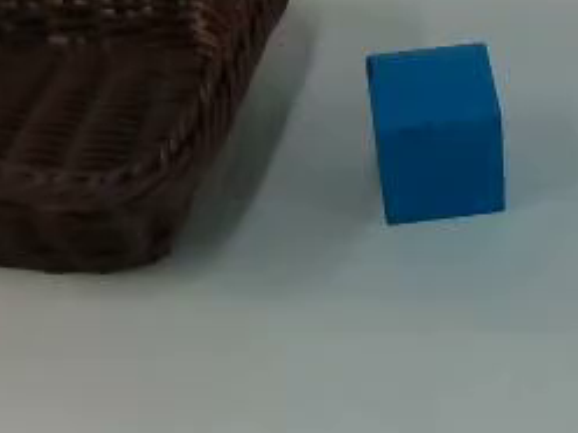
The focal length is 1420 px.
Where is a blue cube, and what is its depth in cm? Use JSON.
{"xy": [434, 101], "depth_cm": 55.5}
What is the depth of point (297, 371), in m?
0.531
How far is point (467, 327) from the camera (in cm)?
54.1
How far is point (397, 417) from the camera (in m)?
0.514
